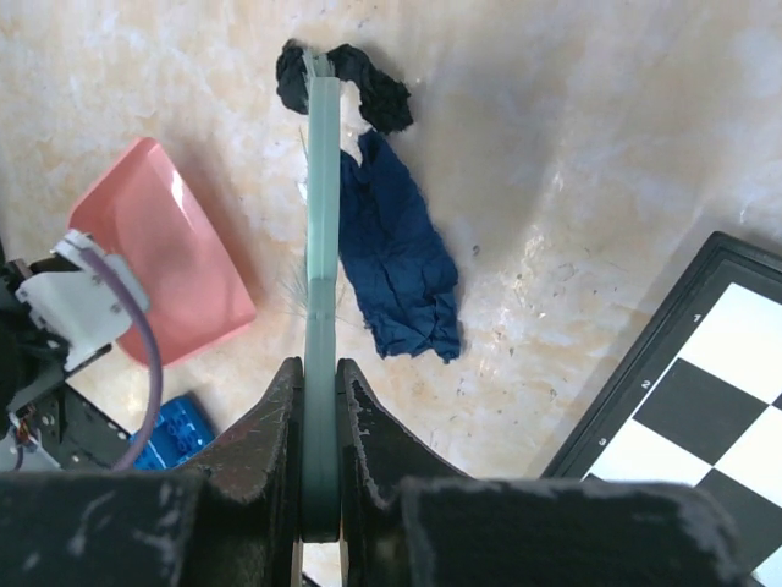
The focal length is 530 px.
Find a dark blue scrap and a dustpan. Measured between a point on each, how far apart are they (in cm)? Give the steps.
Dark blue scrap: pixel (401, 269), depth ~ 29.1 cm
Dustpan: pixel (138, 213), depth ~ 41.5 cm
Difference in the image plane ~ 19.9 cm
Depth difference = 41.5 - 29.1 = 12.4 cm
Total distance = sqrt(difference in the image plane**2 + depth difference**2) = sqrt(19.9**2 + 12.4**2) = 23.4 cm
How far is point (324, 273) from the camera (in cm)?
16.2
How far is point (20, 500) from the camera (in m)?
0.032
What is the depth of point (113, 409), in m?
0.530
